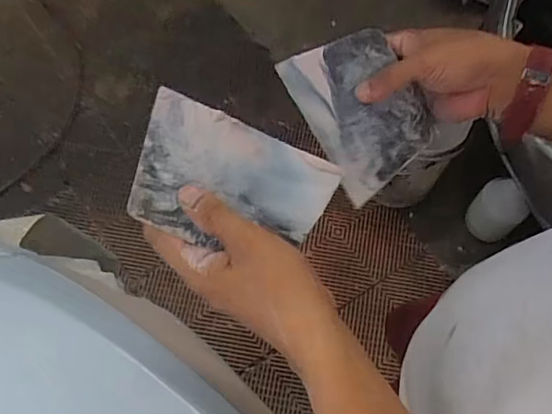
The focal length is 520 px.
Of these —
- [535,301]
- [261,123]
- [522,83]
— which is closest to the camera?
[535,301]

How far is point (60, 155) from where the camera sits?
169.7 cm

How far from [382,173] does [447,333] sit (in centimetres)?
16.1

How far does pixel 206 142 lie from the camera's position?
1.288ft

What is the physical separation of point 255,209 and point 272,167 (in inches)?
1.42

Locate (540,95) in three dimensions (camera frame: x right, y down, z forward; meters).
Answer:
(0.220, -0.088, 0.436)

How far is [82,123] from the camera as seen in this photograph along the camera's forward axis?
172.0 centimetres

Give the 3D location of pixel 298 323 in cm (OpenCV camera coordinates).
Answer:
(1.5, 7.7, 32.8)

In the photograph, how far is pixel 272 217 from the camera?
0.383m

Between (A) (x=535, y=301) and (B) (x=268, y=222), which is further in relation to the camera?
(B) (x=268, y=222)

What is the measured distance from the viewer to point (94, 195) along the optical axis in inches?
68.36

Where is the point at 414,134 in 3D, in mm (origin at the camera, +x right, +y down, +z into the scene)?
(132, -64, 496)

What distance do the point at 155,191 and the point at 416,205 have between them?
4.456ft

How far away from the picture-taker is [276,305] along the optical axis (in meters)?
0.328

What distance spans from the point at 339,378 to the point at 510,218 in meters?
1.421

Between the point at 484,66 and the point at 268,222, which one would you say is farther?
the point at 484,66

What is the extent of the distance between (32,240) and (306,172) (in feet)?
1.393

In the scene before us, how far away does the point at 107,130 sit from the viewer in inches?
68.81

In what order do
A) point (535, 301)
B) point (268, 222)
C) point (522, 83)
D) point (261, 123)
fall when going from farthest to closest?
point (261, 123) > point (522, 83) > point (268, 222) > point (535, 301)

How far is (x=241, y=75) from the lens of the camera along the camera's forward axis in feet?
6.105

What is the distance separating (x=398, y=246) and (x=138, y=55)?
3.423 ft

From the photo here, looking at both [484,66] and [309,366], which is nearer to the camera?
[309,366]

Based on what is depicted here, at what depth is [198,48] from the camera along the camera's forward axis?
1816mm
